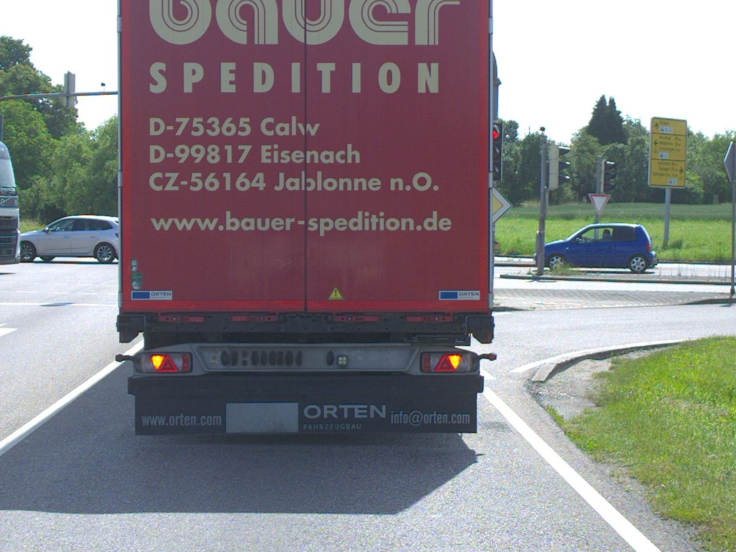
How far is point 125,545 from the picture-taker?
849 cm

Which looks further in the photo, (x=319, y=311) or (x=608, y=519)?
(x=319, y=311)

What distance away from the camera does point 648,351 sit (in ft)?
72.3

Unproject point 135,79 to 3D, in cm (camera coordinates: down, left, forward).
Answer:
(-131, 156, 1179)

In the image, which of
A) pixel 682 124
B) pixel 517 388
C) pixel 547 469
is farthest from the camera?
pixel 682 124

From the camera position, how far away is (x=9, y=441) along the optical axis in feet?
40.4

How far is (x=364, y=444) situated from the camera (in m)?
12.3

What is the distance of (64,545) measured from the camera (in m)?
8.52

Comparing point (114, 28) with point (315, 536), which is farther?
point (114, 28)

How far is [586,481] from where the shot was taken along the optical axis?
35.4ft

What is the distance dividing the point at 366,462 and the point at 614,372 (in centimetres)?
787

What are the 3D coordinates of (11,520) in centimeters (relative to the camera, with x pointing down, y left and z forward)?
(126, 185, 915)

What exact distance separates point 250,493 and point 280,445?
87.0 inches

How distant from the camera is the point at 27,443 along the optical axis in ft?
40.0

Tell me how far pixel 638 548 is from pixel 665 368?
11094 millimetres

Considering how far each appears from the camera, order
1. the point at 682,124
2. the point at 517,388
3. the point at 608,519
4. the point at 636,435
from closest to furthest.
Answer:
the point at 608,519 < the point at 636,435 < the point at 517,388 < the point at 682,124

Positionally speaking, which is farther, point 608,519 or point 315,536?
point 608,519

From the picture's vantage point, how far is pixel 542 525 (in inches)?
360

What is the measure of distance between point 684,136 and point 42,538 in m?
57.8

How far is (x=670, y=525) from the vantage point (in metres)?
9.21

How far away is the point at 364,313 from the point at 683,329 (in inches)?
637

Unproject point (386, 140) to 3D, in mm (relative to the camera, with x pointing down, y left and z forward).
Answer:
(-918, -127, 12032)

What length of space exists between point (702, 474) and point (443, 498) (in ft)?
5.57
